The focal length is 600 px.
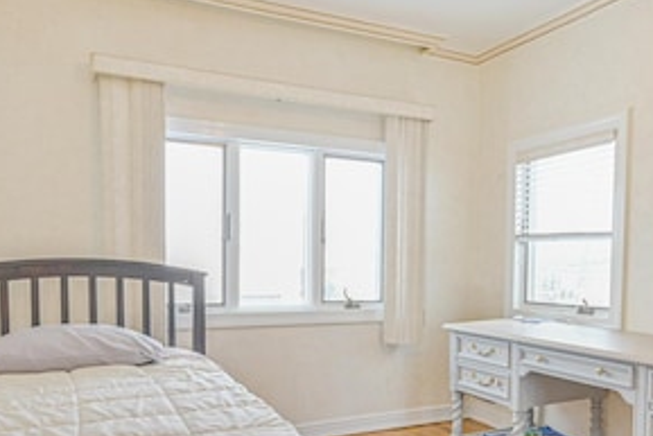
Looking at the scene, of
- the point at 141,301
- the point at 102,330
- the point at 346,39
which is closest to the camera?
the point at 102,330

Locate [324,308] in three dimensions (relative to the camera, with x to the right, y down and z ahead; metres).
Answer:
(0.00, 0.57, 3.63)

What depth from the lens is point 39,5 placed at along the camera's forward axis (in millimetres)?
3158

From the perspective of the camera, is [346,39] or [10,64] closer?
[10,64]

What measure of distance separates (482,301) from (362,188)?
111 cm

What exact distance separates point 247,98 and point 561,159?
1.82 metres

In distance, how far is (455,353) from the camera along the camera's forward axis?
322cm

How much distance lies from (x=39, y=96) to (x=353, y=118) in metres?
1.68

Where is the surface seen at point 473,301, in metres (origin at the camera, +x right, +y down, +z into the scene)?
(1.02, 0.59, 3.99)

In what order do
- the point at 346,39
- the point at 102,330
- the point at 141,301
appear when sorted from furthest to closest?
the point at 346,39 → the point at 141,301 → the point at 102,330

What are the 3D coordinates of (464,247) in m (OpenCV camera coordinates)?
(0.95, 0.22, 4.03)

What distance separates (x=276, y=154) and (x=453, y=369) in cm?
161

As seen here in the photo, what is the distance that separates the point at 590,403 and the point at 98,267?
104 inches

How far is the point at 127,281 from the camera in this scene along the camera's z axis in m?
3.06

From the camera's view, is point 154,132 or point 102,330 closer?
point 102,330

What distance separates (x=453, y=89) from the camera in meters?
4.04

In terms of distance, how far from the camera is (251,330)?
343 centimetres

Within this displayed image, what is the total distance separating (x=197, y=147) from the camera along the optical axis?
344 centimetres

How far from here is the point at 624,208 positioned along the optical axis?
2923 millimetres

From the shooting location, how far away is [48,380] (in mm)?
2169

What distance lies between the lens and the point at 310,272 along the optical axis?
366 centimetres

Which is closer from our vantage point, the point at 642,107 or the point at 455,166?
the point at 642,107

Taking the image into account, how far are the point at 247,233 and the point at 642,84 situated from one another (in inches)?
87.0
